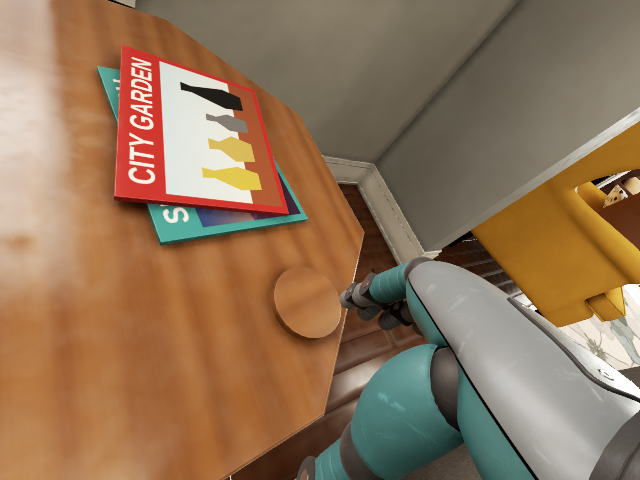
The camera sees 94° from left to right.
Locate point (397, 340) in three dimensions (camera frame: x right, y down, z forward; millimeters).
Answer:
(299, 387, 1149)

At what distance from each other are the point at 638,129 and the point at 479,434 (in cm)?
157.2

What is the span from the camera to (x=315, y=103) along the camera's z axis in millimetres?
1051

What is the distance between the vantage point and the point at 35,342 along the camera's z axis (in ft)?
0.772

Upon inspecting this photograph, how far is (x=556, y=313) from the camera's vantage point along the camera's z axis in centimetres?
145.4

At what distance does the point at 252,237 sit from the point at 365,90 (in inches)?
35.78

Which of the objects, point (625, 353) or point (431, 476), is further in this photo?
point (625, 353)

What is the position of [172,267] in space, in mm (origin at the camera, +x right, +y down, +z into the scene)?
(-159, 30, 322)

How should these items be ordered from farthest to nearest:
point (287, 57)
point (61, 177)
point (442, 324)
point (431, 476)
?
point (287, 57)
point (431, 476)
point (61, 177)
point (442, 324)

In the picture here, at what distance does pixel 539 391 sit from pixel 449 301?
0.124ft

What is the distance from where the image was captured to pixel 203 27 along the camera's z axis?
72.6 cm

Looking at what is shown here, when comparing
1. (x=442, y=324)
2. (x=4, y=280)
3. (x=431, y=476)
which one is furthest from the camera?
(x=431, y=476)

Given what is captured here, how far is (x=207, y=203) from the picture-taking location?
370 mm

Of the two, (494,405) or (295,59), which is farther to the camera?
(295,59)

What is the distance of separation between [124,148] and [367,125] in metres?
1.064

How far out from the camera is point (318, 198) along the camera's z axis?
51.3 centimetres

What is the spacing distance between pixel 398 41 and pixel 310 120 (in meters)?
0.378

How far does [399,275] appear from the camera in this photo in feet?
0.477

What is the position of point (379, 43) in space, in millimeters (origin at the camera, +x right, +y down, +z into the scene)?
(187, -618, 938)

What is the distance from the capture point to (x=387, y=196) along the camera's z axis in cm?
145.0

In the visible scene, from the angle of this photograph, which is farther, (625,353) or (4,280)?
(625,353)

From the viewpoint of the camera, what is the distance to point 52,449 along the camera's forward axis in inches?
8.27

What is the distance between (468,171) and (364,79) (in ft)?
1.713
